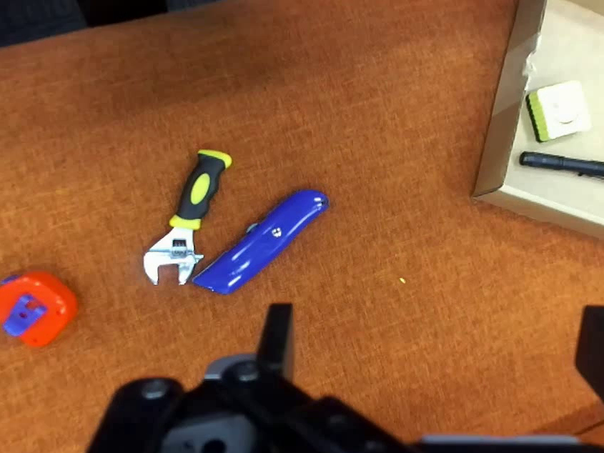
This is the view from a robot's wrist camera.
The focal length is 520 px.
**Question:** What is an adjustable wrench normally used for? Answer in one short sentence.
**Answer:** It is used to tighten or loosen nuts and bolts.

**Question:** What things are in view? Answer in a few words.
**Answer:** Wrench, utility knife, tape measure, box, black pen-shaped item, white-and-green block, gripper

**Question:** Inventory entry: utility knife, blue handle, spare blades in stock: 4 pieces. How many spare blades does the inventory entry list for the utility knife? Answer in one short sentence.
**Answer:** The entry lists 4 pieces.

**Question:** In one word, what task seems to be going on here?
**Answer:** Sorting

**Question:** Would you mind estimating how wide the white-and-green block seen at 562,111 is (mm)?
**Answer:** 57 mm.

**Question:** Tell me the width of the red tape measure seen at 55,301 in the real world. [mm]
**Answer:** 56 mm.

